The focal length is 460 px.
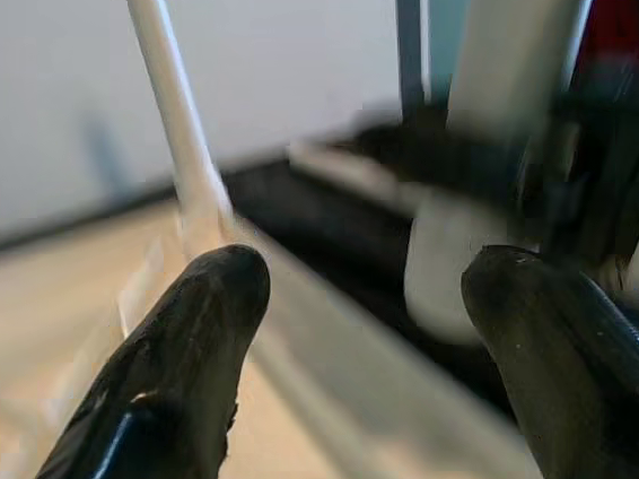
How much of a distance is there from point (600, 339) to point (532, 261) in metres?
0.022

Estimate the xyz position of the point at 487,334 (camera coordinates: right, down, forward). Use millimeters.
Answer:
(35, 20, 93)

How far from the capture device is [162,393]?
60 millimetres

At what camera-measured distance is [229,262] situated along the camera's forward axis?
9.0 centimetres

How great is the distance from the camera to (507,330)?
83mm

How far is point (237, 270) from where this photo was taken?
0.090m

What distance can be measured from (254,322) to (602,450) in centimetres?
6.4

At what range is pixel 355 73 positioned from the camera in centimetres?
82.7

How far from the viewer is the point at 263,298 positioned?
102 mm

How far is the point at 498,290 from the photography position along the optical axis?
0.285 ft

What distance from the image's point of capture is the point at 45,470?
5.6 cm

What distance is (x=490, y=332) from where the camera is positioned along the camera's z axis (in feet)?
0.301

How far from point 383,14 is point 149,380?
885mm

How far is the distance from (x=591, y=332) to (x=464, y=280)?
0.041 m

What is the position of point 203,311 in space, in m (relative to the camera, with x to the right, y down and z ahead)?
(-0.018, 0.011, 0.072)

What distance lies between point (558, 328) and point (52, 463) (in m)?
0.070

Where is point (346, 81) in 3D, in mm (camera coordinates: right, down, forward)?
(49, -285, 822)

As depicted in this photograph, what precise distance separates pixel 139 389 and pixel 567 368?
0.059 m
